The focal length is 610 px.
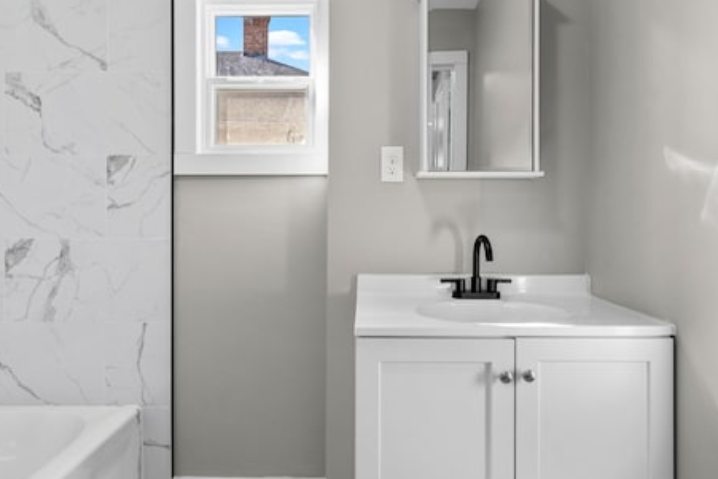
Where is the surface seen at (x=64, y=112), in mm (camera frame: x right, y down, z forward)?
(-1107, -480, 2307)

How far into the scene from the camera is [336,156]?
6.86 ft

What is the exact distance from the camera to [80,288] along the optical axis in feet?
7.65

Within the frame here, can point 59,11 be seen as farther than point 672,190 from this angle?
Yes

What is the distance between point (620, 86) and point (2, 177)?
7.22 feet

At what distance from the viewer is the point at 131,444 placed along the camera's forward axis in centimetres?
219

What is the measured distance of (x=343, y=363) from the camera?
214cm

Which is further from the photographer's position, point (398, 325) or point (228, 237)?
point (228, 237)

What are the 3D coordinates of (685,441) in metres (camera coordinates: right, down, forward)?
(0.78, 0.48, 1.45)

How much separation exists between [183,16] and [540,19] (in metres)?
1.30

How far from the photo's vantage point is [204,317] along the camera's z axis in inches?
92.3

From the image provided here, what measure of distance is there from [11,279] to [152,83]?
2.99 feet

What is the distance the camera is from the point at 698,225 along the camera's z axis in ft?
4.58

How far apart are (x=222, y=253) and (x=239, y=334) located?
0.32 metres

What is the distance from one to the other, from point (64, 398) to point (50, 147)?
3.13 feet

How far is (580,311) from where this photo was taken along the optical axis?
1782 mm

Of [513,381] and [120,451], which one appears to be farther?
[120,451]

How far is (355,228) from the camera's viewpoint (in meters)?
2.09

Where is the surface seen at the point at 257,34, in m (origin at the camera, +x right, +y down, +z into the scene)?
(-0.40, -0.81, 2.39)

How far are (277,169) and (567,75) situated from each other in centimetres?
109

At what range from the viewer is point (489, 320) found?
192cm
